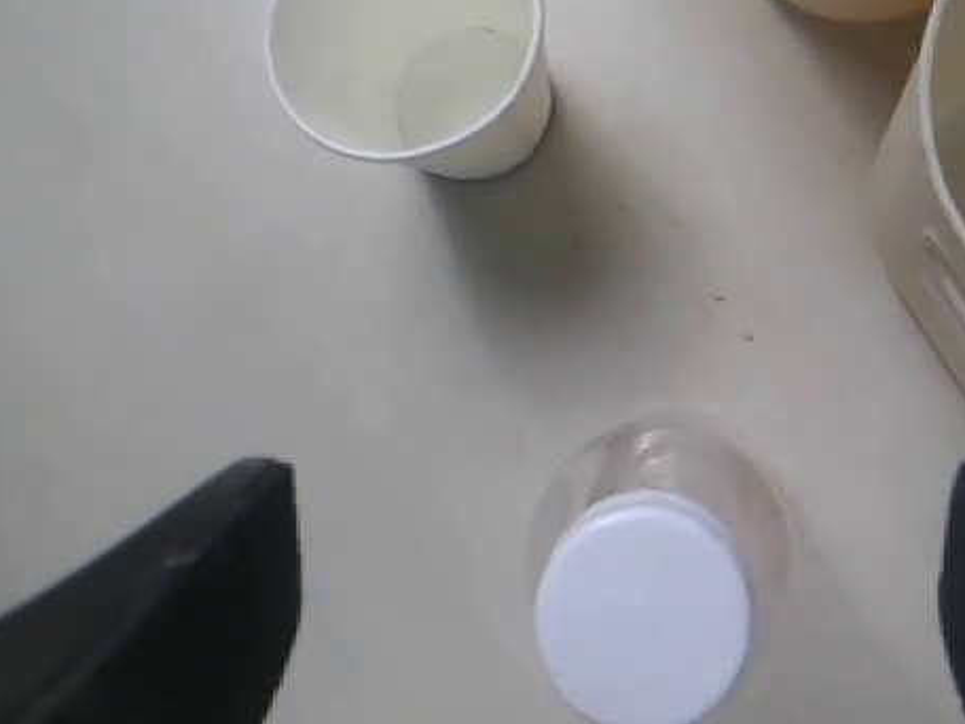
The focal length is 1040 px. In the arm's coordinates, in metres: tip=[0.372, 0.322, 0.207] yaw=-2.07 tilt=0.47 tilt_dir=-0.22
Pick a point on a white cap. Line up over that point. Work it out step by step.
White cap: at (640, 610)
Where the gripper would land: (710, 418)
Offset right in the image ≈ -0.006 m
Offset up in the image ≈ -0.025 m
Image right, in the arm's axes = (cos(yaw), sin(yaw)) = (cos(-2.07), sin(-2.07)) = (-0.479, -0.878)
Image up, in the arm's axes = (-sin(yaw), cos(yaw)) = (0.878, -0.479)
Move = offset right × image right + offset up × image up = -0.006 × (-0.479, -0.878) + (-0.025) × (0.878, -0.479) = (-0.019, 0.017) m
Target = tip + move = (0.372, 0.322) + (-0.019, 0.017) = (0.353, 0.339) m
Length of the move = √((-0.019)² + 0.017²) = 0.025 m
Lined up already (within 0.02 m)? 0.025 ≥ 0.02, so no
